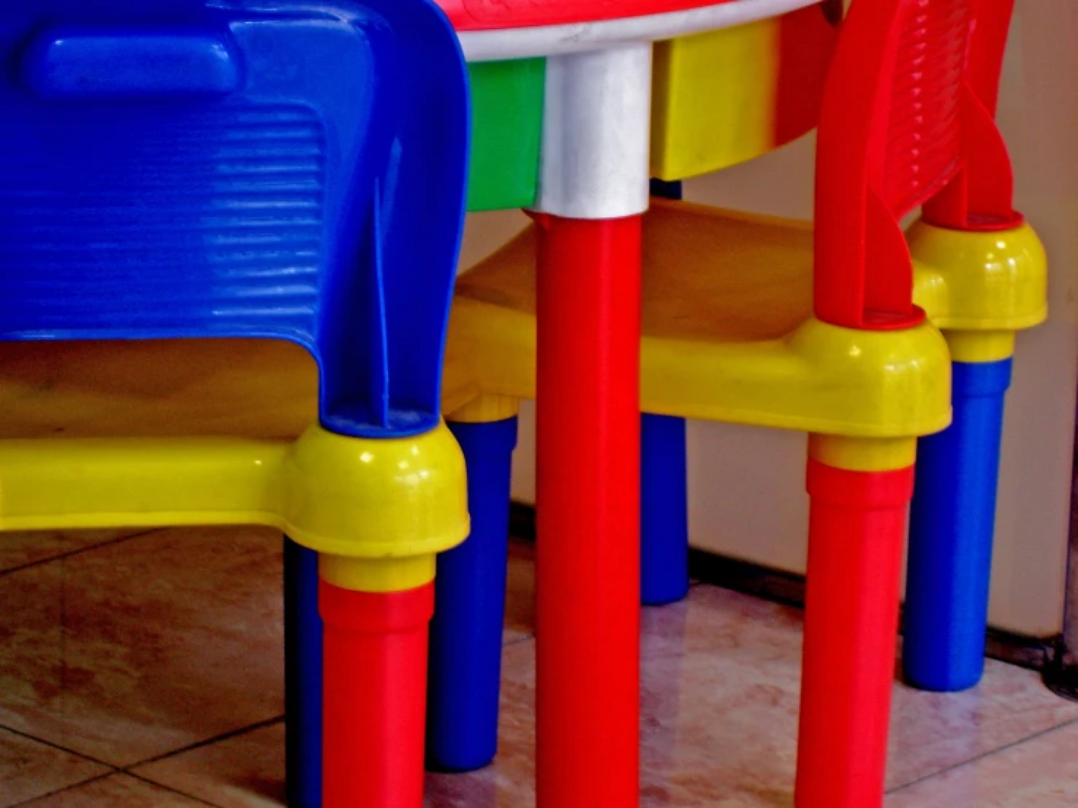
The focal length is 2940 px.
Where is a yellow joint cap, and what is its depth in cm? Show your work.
Position in the image: (979, 277)
Edge pixels: (913, 263), (1046, 292)
Apparent size = √((1046 − 913)² + (292 − 263)²) = 136 px
Real size ≈ 7.5 cm
Depth = focal length × real size ÷ apparent size = 2940 × 7.5 ÷ 136 = 162.1 cm
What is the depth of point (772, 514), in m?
1.88
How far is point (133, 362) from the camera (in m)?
1.37
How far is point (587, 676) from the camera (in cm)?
142.7
